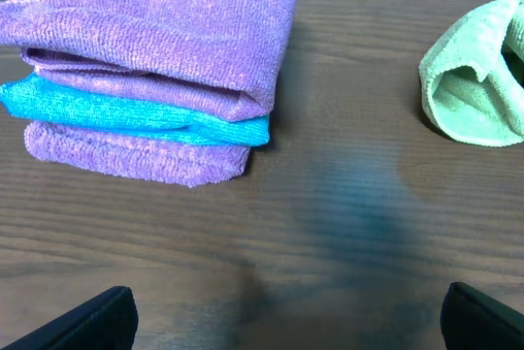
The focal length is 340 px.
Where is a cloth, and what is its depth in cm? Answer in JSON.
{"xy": [185, 52], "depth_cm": 16.1}
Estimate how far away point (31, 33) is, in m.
0.15
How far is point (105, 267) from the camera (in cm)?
19.4
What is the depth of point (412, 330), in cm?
17.2
